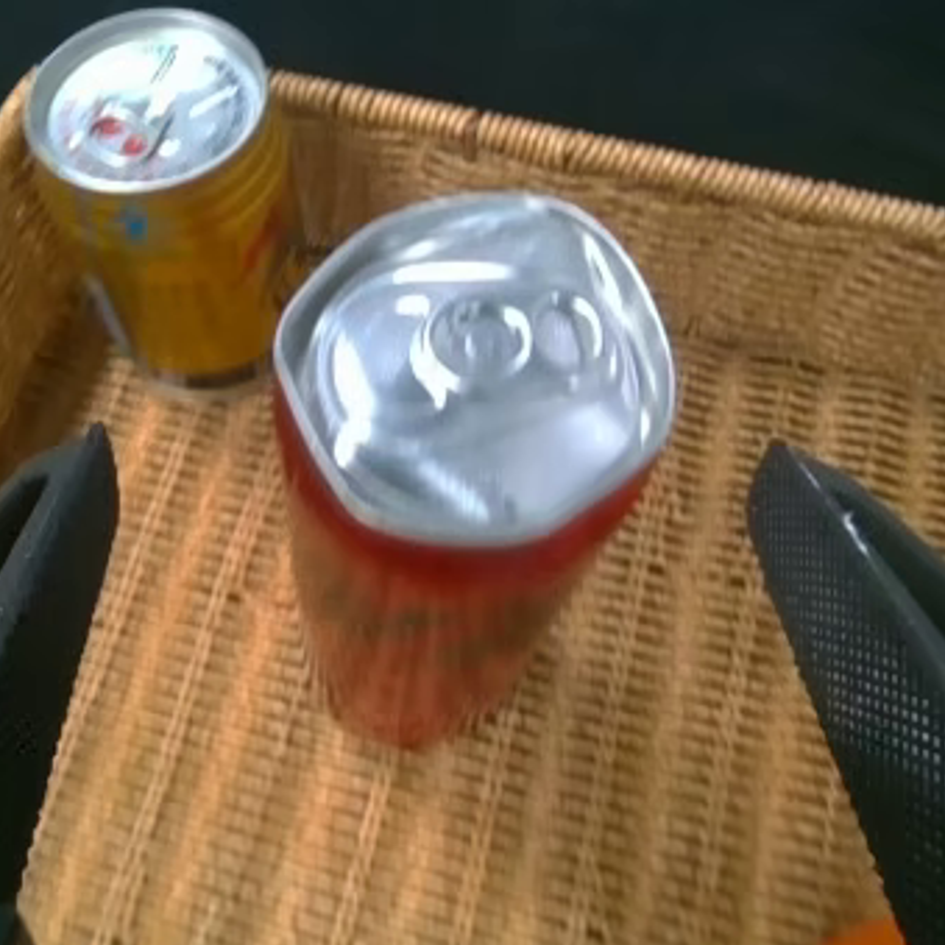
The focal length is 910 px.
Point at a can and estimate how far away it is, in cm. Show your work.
Pixel: (157, 135)
Opposite edges: (69, 235), (289, 162)
Size in pixels = √((289 - 69)² + (235 - 162)²) = 232 px
True size ≈ 5.9 cm
Depth = focal length · true size / size in pixels = 910 · 5.9 / 232 = 23.1 cm
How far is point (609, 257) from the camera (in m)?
0.122
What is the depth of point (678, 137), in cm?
33.5
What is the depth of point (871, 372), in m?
0.290
